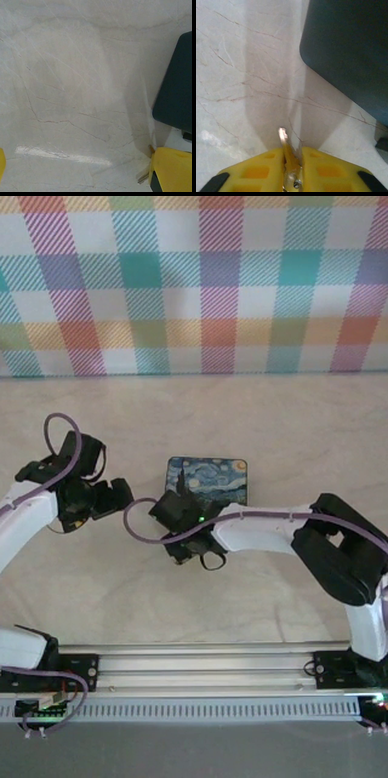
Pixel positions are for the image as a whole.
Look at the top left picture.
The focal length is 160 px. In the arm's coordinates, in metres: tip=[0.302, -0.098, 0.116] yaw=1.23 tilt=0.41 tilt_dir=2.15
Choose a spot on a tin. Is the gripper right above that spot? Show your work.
Tin: at (188, 80)
Going straight down, the gripper lands at: (57, 115)
Error right in the picture ≈ 0.140 m
Error up in the picture ≈ 0.041 m
Picture right, in the arm's axes = (cos(yaw), sin(yaw)) = (cos(1.23), sin(1.23)) = (0.334, 0.942)
Picture up, in the arm's axes = (-sin(yaw), cos(yaw)) = (-0.942, 0.334)
Move = error right × picture right + error up × picture up = 0.140 × (0.334, 0.942) + 0.041 × (-0.942, 0.334) = (0.008, 0.146) m
Target = tip + move = (0.302, -0.098) + (0.008, 0.146) = (0.310, 0.048) m
Distance to move = √(0.008² + 0.146²) = 0.146 m
Lined up (within 0.02 m)? 0.146 ≥ 0.02, so no
